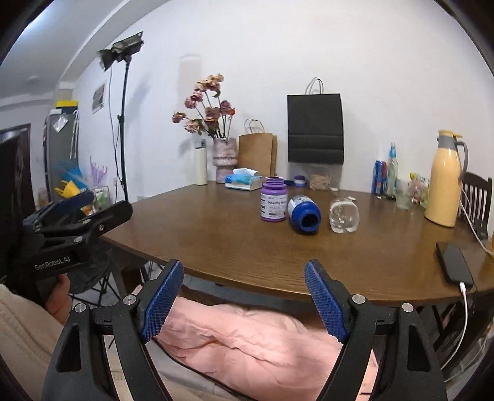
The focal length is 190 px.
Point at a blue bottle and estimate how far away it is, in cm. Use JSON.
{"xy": [304, 214], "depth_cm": 34.0}
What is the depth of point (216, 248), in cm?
31.8
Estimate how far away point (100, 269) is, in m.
0.742
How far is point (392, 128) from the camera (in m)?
0.646
